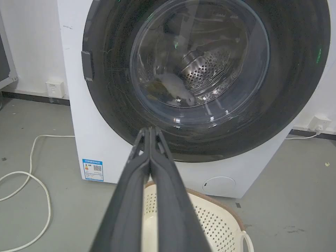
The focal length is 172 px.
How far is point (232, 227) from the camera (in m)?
0.459
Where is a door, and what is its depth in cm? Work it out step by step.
Location: (293, 80)
Edges: (86, 81), (318, 81)
Span in pixels = 318 - 86 = 232 px
True span: about 48.4 cm
Depth = focal length * true span / span in pixels = 172 * 48.4 / 232 = 35.9 cm
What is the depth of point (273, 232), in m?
0.577
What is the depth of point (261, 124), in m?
0.402
